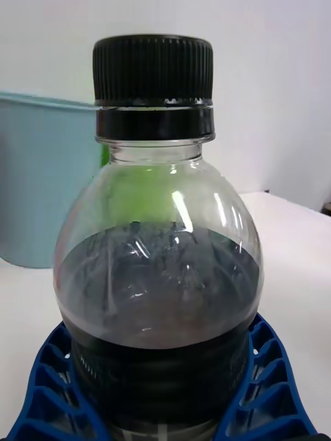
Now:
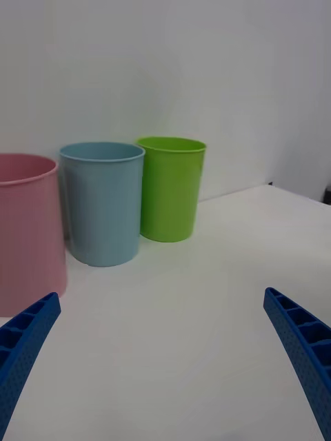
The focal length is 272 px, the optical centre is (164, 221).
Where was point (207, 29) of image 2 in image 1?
out of view
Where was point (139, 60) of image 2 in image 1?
out of view
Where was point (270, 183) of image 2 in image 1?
[267, 191]
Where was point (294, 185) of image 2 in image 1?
[292, 196]
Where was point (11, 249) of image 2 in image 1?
out of view
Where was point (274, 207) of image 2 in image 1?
[272, 215]
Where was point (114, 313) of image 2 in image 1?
[26, 342]
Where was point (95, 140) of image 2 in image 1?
[45, 95]
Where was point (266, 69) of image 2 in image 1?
[273, 52]
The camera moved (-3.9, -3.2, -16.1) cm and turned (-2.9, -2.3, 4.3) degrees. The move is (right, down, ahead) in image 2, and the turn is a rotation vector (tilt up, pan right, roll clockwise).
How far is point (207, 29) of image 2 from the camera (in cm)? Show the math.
Same point in image 1: out of view, so can't triangulate
Depth ≈ 64.9 cm
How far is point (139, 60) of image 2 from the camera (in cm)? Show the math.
Same point in image 1: out of view, so can't triangulate
Depth ≈ 58.0 cm
